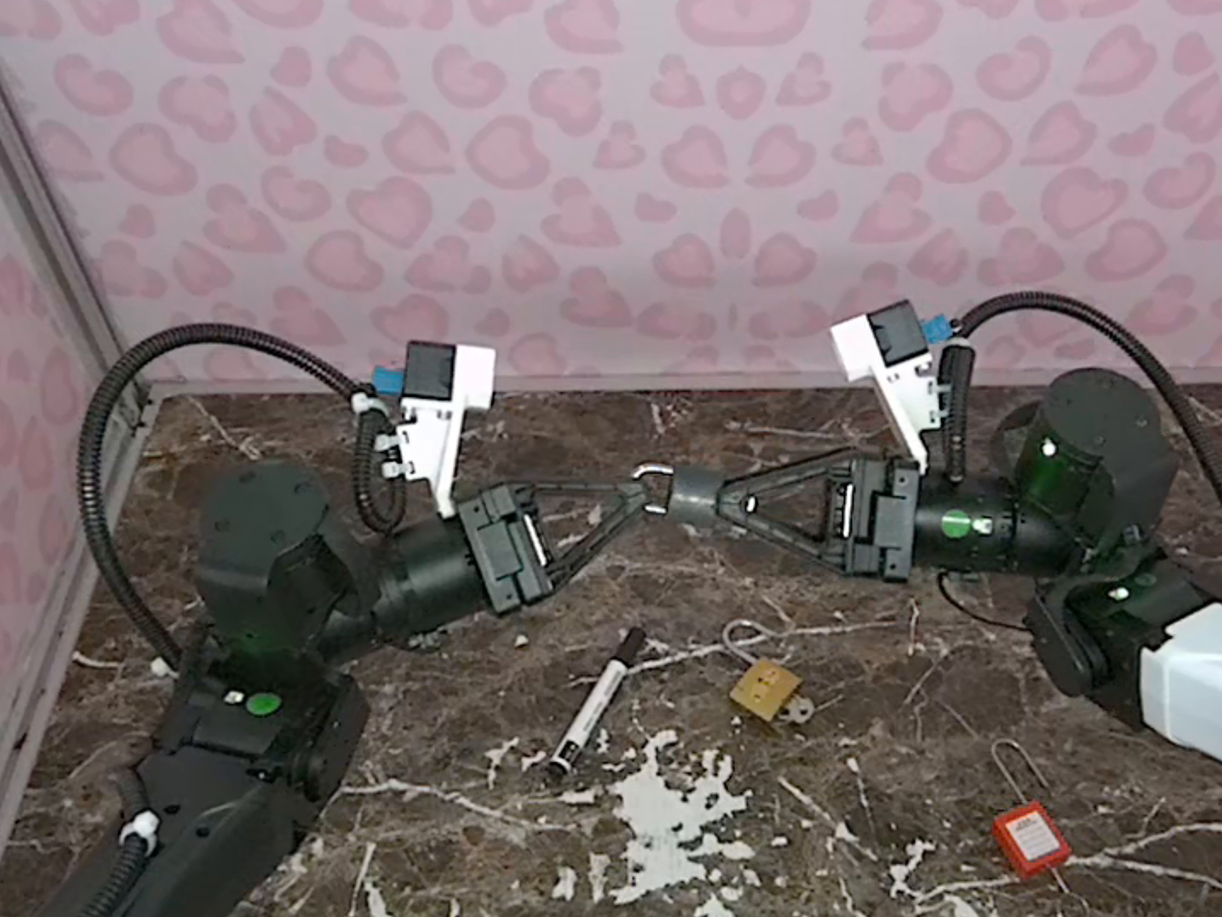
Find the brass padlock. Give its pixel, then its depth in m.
(767, 687), 1.001 m
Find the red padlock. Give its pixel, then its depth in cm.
(1030, 837), 91.8 cm
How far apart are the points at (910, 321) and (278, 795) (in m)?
0.394
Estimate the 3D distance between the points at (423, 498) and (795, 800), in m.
0.436
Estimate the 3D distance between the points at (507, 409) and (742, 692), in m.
0.379
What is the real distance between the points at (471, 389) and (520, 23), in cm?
45.5
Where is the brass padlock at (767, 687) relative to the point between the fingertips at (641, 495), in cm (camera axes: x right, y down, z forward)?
9.2, 15.2, 31.2
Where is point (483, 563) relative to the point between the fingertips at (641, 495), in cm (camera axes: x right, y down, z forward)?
-7.6, 3.3, -6.7
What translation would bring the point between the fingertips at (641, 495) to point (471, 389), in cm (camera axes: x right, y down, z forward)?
-8.7, -5.5, -3.2
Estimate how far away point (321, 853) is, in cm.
93.3
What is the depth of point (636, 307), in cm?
120.4
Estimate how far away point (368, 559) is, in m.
0.638
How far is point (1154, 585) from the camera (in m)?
0.646
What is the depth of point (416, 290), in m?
1.179
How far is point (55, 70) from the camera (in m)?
1.010
